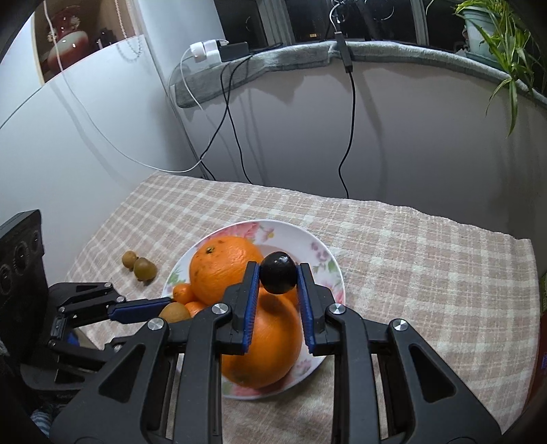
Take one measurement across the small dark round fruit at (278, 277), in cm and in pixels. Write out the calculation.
Physical size ≈ 2.4 cm
Opposite edges: (278, 251), (278, 294)
Size in pixels = 294 - 251 = 43 px
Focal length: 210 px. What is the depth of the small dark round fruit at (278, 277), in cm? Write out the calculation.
Distance = focal length × physical size / size in pixels = 210 × 2.4 / 43 = 11.7 cm
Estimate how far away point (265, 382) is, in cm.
9.8
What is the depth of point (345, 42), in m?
0.21
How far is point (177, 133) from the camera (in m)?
0.55
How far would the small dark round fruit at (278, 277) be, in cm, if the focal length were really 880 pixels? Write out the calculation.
Distance = focal length × physical size / size in pixels = 880 × 2.4 / 43 = 49.1 cm
